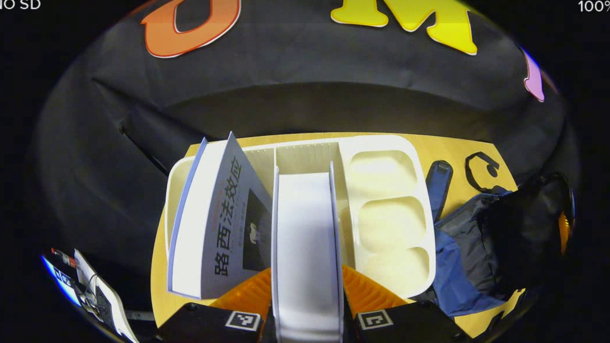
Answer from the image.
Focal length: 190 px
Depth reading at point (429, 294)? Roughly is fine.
roughly 9 inches
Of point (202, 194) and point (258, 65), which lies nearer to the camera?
point (202, 194)
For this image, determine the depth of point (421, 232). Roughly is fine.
roughly 7 inches
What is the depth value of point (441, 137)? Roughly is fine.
roughly 19 inches
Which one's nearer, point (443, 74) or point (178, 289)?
point (178, 289)
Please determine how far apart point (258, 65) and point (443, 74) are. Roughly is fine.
roughly 16 inches
